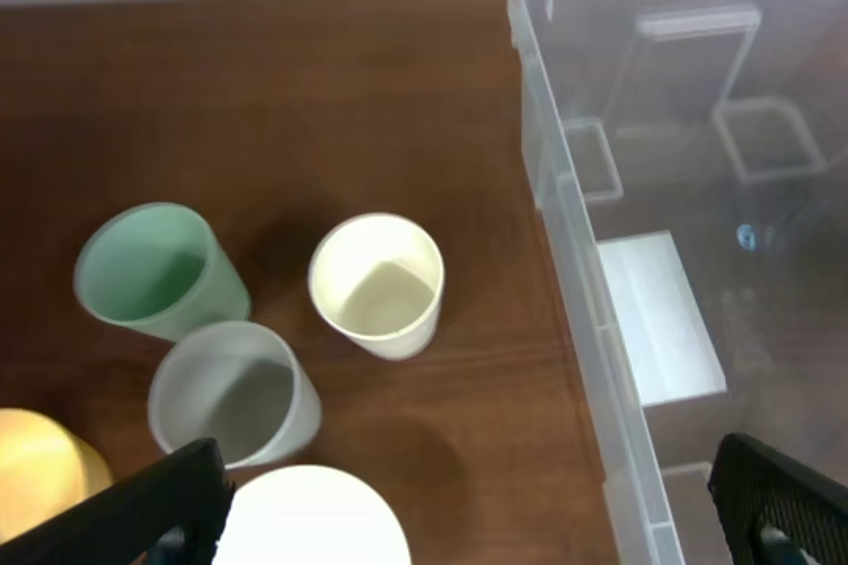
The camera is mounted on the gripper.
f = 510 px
Moving the mint cup the least distance sideways to touch a side border, which border, right or left, would it touch?
=> Left.
To reach the mint cup from the image centre, should the gripper move towards or away from the image's right edge?
=> Away from.
To set a sponge in the same half of the image as the part of the yellow bowl near (40, 470), should the robot put it in the left or right half?
=> Left.
Dragging the yellow bowl near (40, 470) to the right in the image: away from the centre or toward the centre?
=> Toward the centre.
